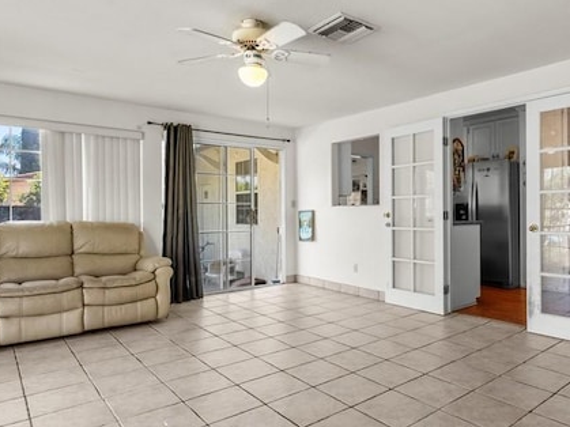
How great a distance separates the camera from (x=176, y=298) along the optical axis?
18.4 ft

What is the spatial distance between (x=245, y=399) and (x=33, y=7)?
289 centimetres

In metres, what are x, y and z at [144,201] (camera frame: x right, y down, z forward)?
(-1.75, -0.16, 5.52)

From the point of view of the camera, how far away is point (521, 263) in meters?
5.78

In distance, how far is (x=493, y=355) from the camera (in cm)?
323

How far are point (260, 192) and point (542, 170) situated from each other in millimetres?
4507

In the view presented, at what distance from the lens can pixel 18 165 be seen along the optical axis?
16.0 feet

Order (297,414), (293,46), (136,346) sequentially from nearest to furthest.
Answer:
1. (297,414)
2. (293,46)
3. (136,346)

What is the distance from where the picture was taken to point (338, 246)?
6.08m

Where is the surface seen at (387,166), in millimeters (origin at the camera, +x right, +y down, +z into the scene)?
(1318, -606, 5166)

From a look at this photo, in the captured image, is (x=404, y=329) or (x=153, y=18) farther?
(x=404, y=329)

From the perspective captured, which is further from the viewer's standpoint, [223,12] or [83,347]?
[83,347]

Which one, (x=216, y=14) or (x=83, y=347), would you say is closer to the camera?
(x=216, y=14)

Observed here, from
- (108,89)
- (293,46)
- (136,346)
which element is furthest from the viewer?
(108,89)

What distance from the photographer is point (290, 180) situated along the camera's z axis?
22.4ft

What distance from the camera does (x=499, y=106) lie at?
399 cm

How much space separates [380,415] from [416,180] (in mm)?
3076

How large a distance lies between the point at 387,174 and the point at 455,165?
1.06 m

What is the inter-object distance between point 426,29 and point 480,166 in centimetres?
388

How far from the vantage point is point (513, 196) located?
5.82 meters

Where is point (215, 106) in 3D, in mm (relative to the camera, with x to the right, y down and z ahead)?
(-879, -1402, 5479)

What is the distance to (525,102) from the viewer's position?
3.73 m

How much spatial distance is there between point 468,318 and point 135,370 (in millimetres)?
3245
